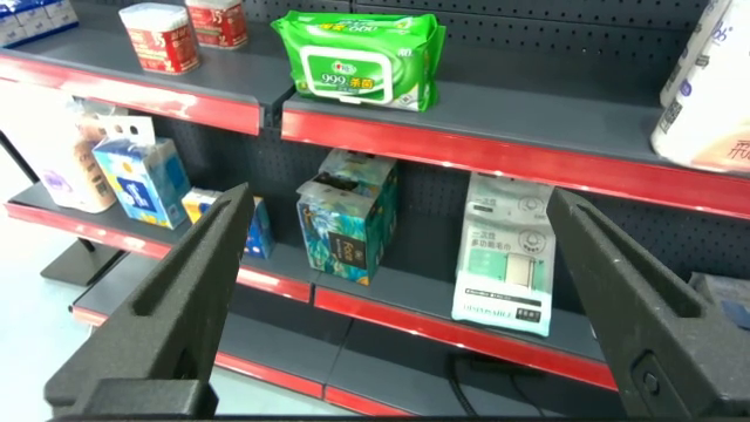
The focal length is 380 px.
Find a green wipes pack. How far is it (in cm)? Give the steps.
Location: (358, 59)
Endpoints: (289, 59), (439, 63)
Size in pixels = √((439 - 289)² + (63 - 59)²) = 150 px
Physical size ≈ 18.5 cm
Depth = focal length · physical size / size in pixels = 380 · 18.5 / 150 = 46.9 cm
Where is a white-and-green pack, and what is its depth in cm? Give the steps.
Location: (506, 253)
Endpoints: (461, 248), (554, 261)
Size in pixels = √((554 - 461)² + (261 - 248)²) = 94 px
Physical size ≈ 17.2 cm
Depth = focal length · physical size / size in pixels = 380 · 17.2 / 94 = 69.5 cm
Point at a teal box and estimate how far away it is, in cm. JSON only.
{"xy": [346, 217], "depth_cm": 65.3}
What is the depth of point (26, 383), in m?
1.09
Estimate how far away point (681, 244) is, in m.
0.78
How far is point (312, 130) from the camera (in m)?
0.50
